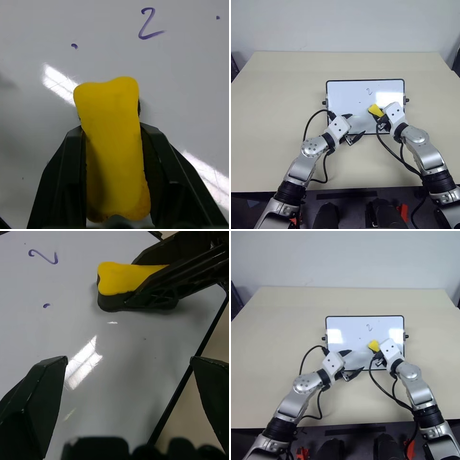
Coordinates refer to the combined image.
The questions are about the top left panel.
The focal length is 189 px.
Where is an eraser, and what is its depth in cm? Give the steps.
Location: (113, 148)
Endpoints: (104, 82), (119, 214)
Span in pixels = √((119 − 104)² + (214 − 82)²) = 133 px
Actual span ≈ 6.4 cm
Distance = focal length × actual span / span in pixels = 189 × 6.4 / 133 = 9.1 cm
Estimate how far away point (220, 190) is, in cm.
9.9
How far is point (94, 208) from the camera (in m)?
0.08
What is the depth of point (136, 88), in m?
0.10
